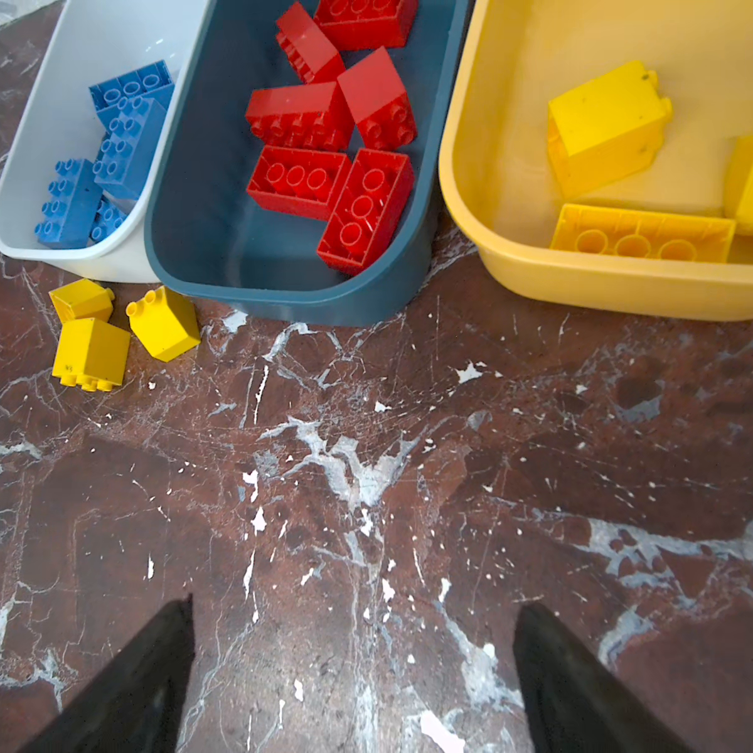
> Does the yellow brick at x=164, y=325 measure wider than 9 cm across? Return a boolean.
false
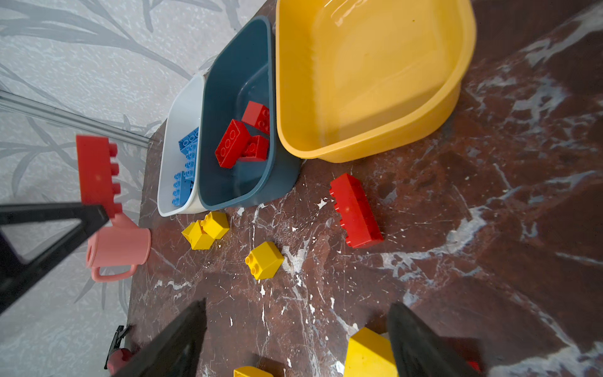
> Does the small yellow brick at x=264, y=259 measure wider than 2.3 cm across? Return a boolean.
true
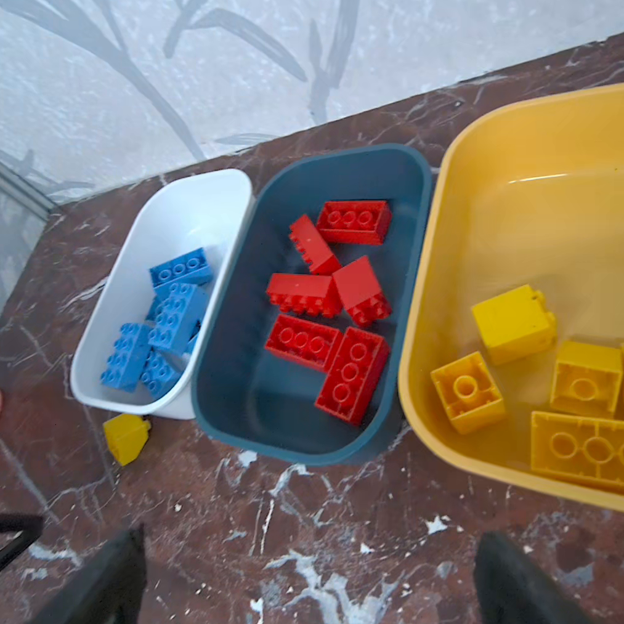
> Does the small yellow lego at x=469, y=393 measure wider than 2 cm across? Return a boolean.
true
